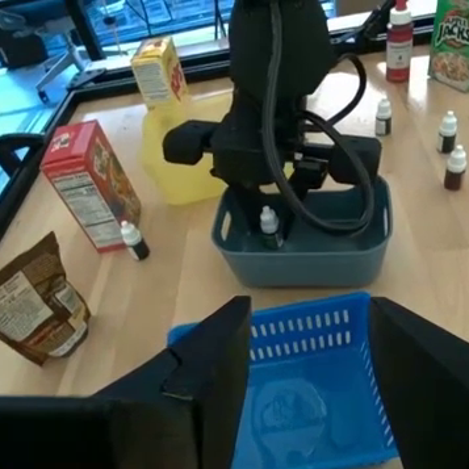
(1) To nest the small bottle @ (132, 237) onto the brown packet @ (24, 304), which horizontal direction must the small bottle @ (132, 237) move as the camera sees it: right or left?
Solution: left
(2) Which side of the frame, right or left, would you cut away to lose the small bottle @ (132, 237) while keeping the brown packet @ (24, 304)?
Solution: right
